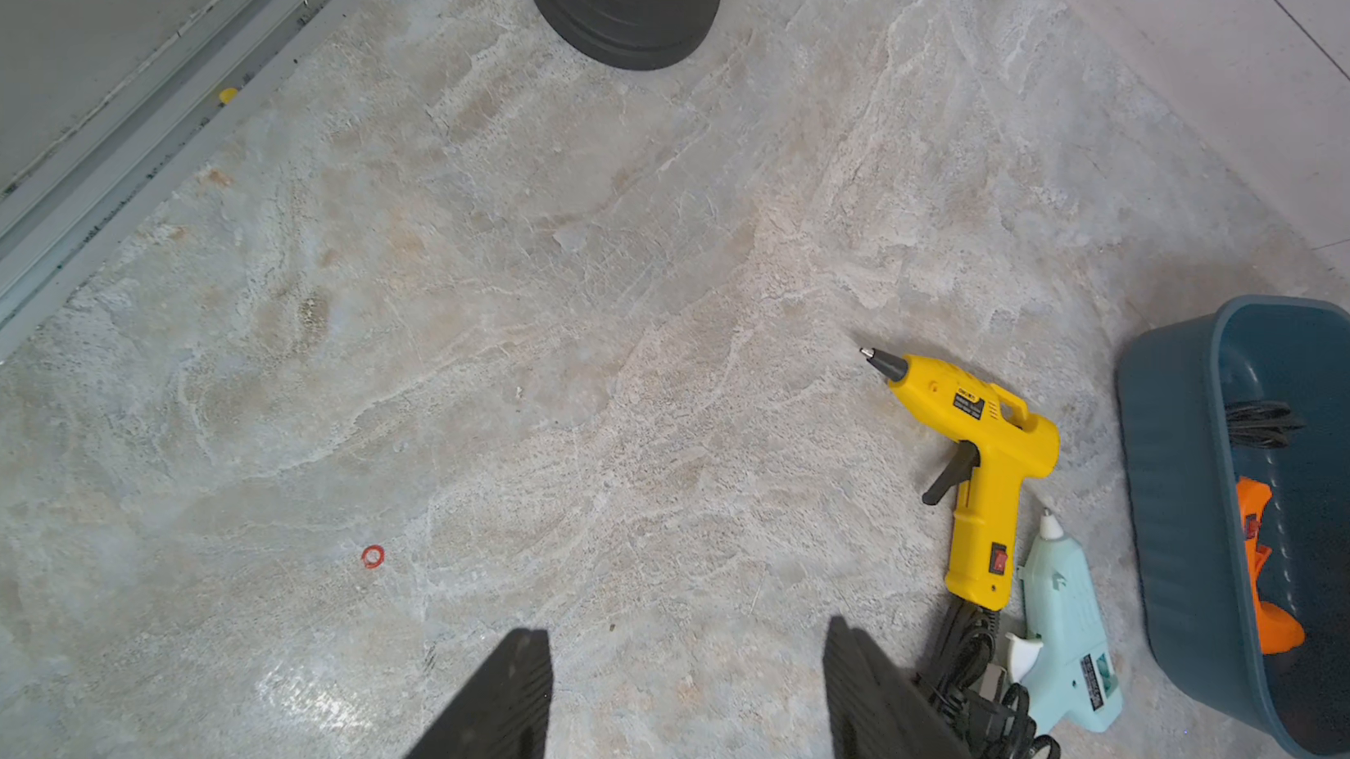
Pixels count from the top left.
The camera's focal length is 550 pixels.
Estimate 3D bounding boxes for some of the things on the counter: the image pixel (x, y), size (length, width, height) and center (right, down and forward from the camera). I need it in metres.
yellow glue gun: [1002, 444]; [0.146, 0.089, 0.023]; [0.175, 0.038, 0.318] m

